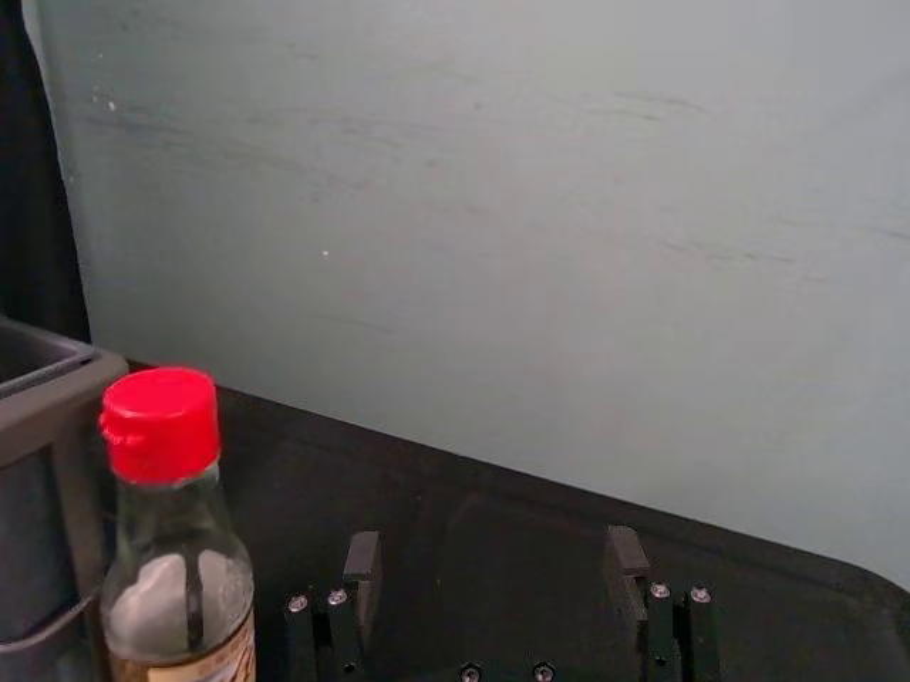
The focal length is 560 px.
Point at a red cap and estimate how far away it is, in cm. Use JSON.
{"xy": [159, 415], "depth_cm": 14.7}
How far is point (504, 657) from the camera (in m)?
0.29
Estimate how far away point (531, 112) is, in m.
0.61
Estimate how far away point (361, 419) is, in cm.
83.0
